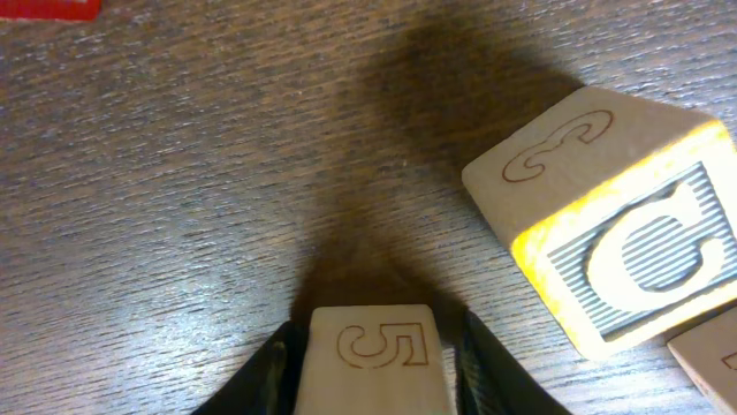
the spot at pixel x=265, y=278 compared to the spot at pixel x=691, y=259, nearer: The spot at pixel x=691, y=259.
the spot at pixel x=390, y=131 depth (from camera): 77 millimetres.
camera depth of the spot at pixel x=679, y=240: 51 millimetres.
